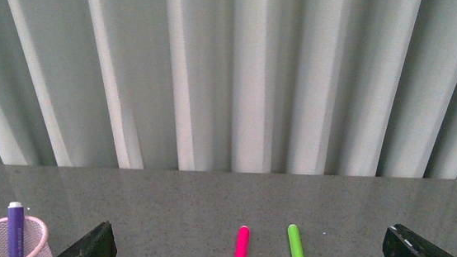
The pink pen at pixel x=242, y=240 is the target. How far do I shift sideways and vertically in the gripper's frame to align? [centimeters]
right 2.8 / down 26.1
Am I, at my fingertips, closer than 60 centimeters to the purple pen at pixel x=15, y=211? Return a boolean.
true
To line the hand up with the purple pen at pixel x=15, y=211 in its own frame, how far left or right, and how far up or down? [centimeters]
left 22.9 / down 15.8
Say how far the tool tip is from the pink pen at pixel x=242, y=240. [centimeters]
37.6
